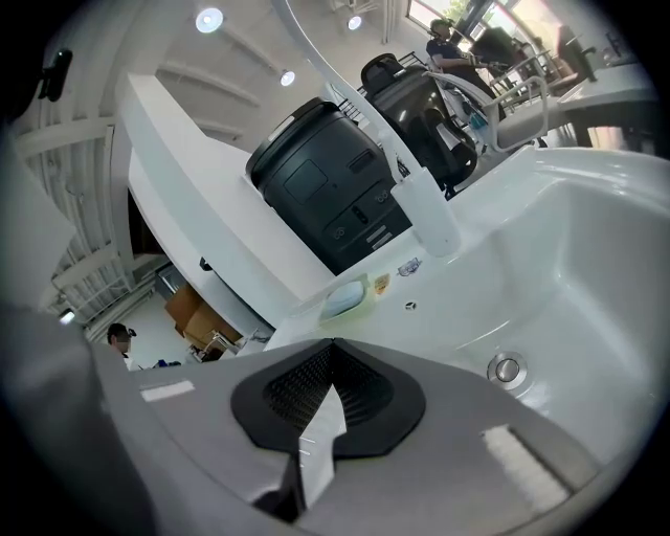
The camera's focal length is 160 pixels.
(1) Does pixel (282, 192) lie beyond 90 cm of the camera? Write 1 for yes and 0 for no.
Solution: 0
(2) For this image, is the camera closer to pixel (263, 281) or not, when compared with pixel (352, 283)? Write 1 for yes and 0 for no.
Solution: 0
(3) What distance is pixel (376, 257) from the camera at (cm)?
Solution: 29.7
(4) Taking pixel (267, 305) as the reference, how far behind it is pixel (339, 204) in depth (cm)?
Solution: 11.3
(5) How far does pixel (376, 317) lie from the point of view of this shot (cm)?
Solution: 24.2
(6) What is the distance between pixel (263, 281) and pixel (282, 192), measured point to point (cm)?
Solution: 38.0
